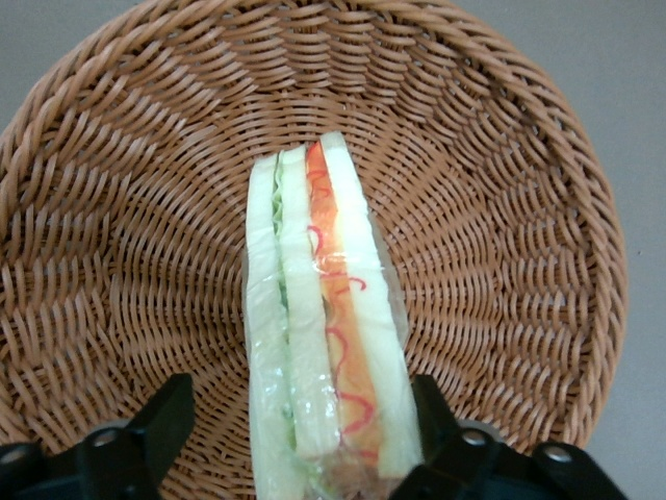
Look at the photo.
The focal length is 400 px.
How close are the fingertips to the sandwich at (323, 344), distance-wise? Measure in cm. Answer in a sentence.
The gap between the jaw tips and the sandwich at (323, 344) is about 4.4 cm.
